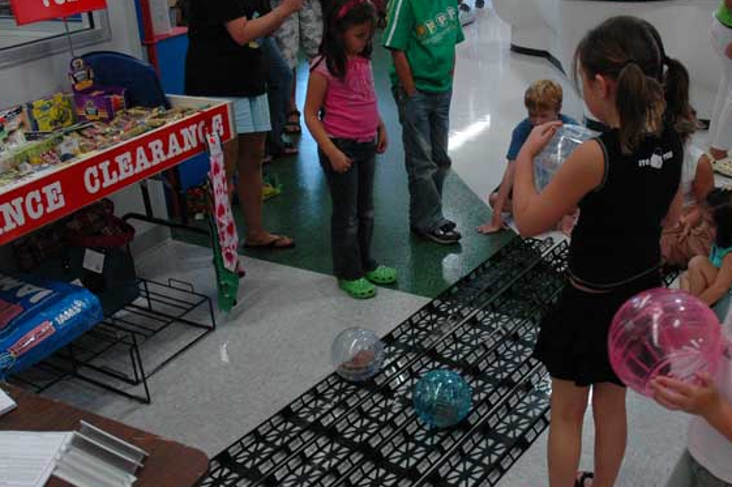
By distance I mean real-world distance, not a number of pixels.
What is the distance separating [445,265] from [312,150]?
201cm

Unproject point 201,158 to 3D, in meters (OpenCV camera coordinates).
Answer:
(-0.93, -0.48, 4.32)

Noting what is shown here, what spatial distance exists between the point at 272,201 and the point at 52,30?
58.3 inches

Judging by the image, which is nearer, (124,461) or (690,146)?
(124,461)

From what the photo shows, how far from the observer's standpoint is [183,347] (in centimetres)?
306

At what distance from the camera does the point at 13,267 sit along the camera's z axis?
123 inches

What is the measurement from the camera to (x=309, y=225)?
4.13 m

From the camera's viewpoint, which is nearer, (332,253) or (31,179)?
(31,179)

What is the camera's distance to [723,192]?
101 inches

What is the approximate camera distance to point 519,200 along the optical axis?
171cm

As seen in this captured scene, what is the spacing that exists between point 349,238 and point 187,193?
1268 millimetres

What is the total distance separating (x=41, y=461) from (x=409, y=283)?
7.23 feet

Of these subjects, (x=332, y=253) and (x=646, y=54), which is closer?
(x=646, y=54)

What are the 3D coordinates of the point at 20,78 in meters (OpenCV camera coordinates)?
(-1.41, -0.67, 3.16)

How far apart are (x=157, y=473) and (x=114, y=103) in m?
2.14

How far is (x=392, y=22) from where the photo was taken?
11.0 feet

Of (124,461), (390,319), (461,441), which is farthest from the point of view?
(390,319)

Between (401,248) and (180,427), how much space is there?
61.8 inches

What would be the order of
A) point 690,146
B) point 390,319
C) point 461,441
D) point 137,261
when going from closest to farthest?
point 461,441 < point 390,319 < point 137,261 < point 690,146

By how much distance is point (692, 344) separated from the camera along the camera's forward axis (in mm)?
1186

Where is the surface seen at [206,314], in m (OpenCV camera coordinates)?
(-0.69, 0.31, 3.33)

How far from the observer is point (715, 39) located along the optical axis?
4218 millimetres

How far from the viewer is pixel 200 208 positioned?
419 cm
